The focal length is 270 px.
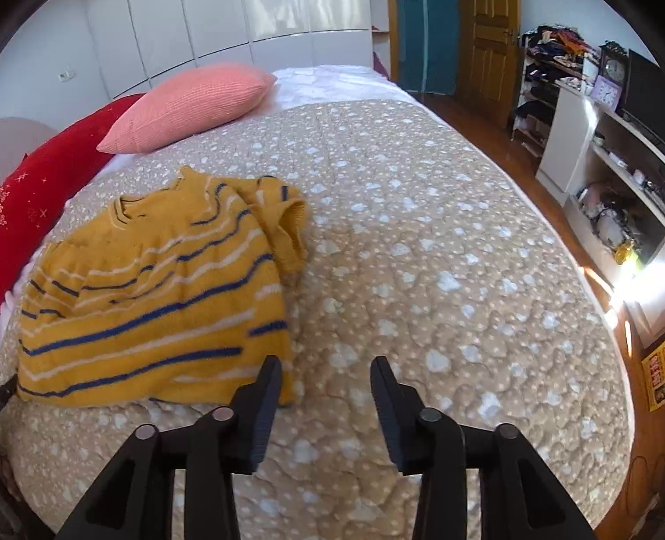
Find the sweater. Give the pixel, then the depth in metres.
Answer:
(155,297), 0.154 metres

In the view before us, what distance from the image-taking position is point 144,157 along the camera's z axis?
0.453 meters

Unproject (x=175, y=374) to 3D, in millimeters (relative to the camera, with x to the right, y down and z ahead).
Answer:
(-92, 60, 130)

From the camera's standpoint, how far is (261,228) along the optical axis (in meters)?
0.169

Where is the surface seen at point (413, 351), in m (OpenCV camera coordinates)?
(0.051, 0.050, 0.158)

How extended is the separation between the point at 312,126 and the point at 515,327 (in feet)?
1.338

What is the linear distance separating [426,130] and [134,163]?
1.911 feet

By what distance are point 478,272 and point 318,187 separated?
181mm

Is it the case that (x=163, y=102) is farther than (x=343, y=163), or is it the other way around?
(x=163, y=102)

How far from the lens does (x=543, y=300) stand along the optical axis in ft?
0.562

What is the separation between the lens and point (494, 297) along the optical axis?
0.177m

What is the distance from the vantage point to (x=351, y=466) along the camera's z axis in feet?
0.382

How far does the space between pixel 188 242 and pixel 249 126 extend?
382 mm

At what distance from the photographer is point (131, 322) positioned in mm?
145

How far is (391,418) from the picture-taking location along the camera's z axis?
7.3 cm

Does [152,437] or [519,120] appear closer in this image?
[152,437]

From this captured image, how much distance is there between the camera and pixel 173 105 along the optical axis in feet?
1.340

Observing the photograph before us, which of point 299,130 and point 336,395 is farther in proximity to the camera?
point 299,130

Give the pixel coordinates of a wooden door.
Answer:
(489, 42)
